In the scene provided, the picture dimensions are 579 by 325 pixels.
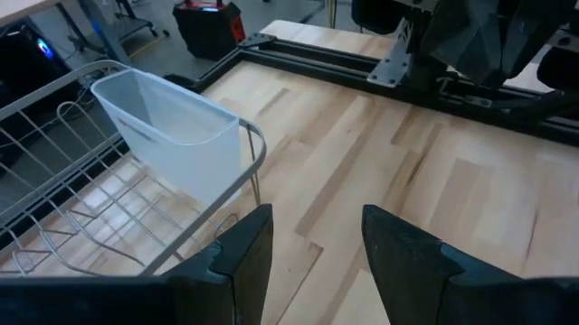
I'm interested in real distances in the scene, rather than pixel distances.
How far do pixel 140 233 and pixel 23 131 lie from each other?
2113mm

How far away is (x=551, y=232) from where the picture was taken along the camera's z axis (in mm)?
310

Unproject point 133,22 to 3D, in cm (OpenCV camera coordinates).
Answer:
(-157.9, -142.8, 288.7)

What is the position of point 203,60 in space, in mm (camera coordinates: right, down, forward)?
(-728, -856, 2389)

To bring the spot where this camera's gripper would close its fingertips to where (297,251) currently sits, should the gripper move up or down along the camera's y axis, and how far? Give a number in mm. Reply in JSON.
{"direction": "down", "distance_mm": 79}

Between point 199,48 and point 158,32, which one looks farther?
point 158,32

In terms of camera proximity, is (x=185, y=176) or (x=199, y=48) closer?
(x=185, y=176)

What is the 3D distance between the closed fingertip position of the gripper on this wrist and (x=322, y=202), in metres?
0.264

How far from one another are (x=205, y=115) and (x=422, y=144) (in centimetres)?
29.4

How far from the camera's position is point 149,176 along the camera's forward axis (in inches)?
16.93

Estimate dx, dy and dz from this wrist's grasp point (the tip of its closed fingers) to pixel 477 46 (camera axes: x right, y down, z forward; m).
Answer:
(0.100, -0.090, 0.063)

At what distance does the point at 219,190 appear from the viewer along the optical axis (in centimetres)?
30.1

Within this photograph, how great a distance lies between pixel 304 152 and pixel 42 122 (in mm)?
2335

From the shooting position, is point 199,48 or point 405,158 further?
point 199,48

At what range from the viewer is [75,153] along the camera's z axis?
1804 millimetres

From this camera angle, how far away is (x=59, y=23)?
8.607 ft

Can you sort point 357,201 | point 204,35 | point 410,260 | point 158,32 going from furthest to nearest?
point 158,32, point 204,35, point 357,201, point 410,260

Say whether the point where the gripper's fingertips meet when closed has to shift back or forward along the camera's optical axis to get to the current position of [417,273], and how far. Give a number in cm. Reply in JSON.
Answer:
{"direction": "back", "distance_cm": 4.1}

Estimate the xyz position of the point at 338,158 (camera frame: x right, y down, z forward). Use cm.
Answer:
(6.6, -1.0, 41.4)

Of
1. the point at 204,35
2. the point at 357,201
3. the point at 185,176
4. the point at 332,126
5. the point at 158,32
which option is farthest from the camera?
the point at 158,32

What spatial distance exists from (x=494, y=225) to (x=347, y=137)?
213mm

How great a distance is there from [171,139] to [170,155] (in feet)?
0.104

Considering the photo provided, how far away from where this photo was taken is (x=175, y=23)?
2925 millimetres

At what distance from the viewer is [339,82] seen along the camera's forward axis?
1.709 feet

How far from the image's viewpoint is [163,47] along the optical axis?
264.3 cm

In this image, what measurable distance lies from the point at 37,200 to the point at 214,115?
305mm

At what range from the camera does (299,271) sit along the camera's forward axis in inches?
12.48
